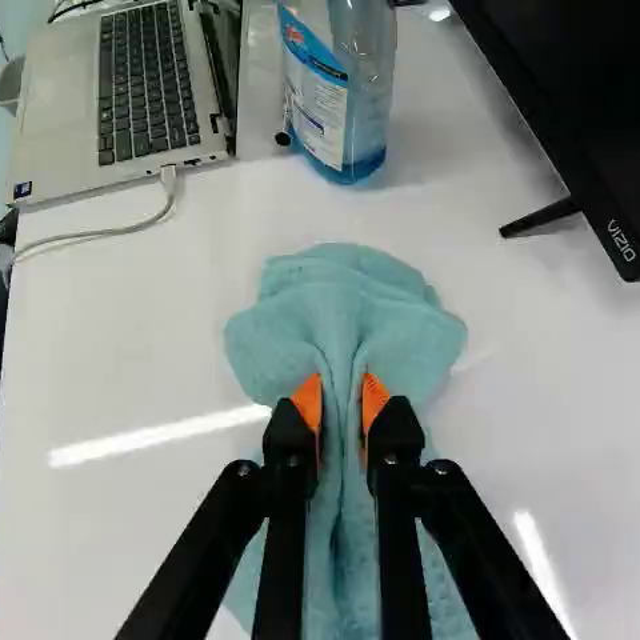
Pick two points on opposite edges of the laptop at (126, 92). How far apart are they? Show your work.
Actual span ≈ 25.0 cm
Edges: (17, 118), (237, 67)
Span in pixels = √((237 - 17)² + (118 - 67)²) = 226 px
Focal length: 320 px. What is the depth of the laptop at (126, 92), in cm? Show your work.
Depth = focal length × actual span / span in pixels = 320 × 25.0 / 226 = 35.4 cm
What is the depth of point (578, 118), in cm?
23.4
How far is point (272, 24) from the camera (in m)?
0.41
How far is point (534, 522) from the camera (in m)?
0.21
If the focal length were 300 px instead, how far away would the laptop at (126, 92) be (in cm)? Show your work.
Depth = focal length × actual span / span in pixels = 300 × 25.0 / 226 = 33.2 cm
